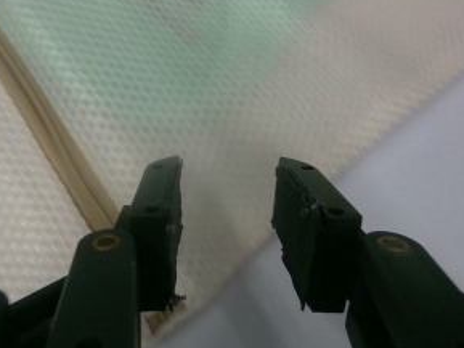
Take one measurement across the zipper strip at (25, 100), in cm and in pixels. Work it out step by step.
Physical span ≈ 1.2 cm
Opposite edges: (16, 106), (40, 91)
Span in the image = √((40 - 16)² + (106 - 91)²) = 28 px
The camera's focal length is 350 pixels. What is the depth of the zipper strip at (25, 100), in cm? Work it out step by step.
Depth = focal length · physical span / span in the image = 350 · 1.2 / 28 = 15.0 cm
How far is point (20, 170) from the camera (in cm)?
13.6
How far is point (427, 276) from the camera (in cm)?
6.1
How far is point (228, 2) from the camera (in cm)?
16.8
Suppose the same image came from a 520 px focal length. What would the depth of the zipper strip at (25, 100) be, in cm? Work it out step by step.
Depth = focal length · physical span / span in the image = 520 · 1.2 / 28 = 22.3 cm
